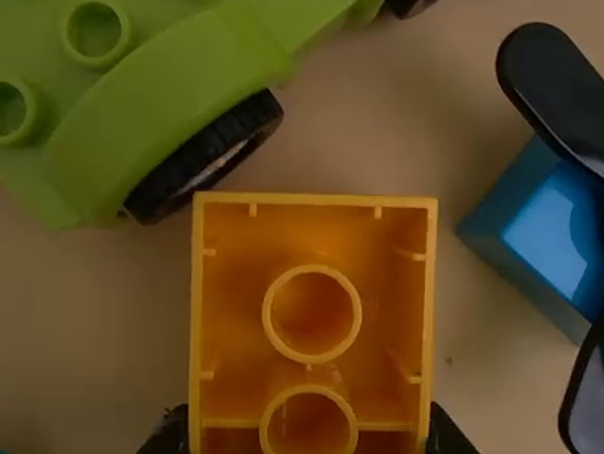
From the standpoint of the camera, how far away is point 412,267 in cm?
8.1

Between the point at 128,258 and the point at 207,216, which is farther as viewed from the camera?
the point at 128,258

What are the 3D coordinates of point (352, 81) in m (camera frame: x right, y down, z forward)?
(0.009, -0.026, 0.104)

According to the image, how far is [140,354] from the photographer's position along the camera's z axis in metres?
0.103

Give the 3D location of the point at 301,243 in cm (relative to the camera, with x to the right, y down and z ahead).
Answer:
(0.0, 0.2, 8.5)

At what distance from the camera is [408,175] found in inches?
4.15

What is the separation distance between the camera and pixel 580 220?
0.289 ft

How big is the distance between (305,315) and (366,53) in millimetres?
48

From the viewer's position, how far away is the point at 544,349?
0.355ft

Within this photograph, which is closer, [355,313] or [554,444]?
[355,313]

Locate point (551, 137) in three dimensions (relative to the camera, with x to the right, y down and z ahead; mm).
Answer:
(34, -12, 82)

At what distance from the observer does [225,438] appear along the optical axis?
0.270ft

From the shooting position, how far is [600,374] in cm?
8.2

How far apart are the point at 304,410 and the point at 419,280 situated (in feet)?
0.081

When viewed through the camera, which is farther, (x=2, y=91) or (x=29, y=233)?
(x=29, y=233)

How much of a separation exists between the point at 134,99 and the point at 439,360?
69mm

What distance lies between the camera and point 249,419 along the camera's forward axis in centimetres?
7.7

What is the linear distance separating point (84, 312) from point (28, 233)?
17 mm

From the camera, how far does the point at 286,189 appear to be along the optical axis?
4.11 inches

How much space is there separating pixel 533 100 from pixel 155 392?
77 mm

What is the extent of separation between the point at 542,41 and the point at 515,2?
0.092ft
